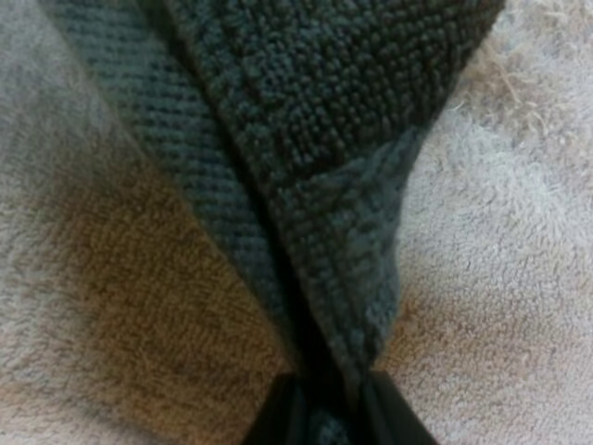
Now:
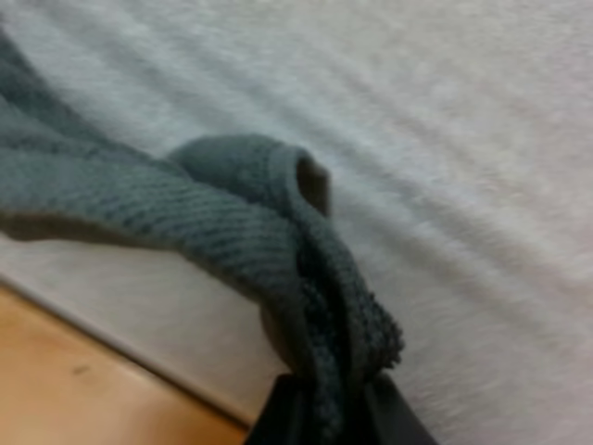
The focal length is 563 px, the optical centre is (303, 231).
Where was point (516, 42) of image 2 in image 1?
out of view
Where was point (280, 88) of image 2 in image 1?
out of view
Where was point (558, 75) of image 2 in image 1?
out of view
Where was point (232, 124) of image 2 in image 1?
out of view
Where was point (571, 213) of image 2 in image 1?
out of view
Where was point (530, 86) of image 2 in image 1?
out of view
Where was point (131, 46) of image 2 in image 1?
out of view
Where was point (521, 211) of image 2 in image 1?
out of view
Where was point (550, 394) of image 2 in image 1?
out of view
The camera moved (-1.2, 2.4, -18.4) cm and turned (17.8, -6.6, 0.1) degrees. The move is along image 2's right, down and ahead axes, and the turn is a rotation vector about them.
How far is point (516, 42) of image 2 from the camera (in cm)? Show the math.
Same point in image 1: out of view, so can't triangulate
Estimated depth: about 37.6 cm
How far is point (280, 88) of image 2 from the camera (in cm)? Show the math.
Same point in image 1: out of view, so can't triangulate
Estimated depth: about 35.6 cm
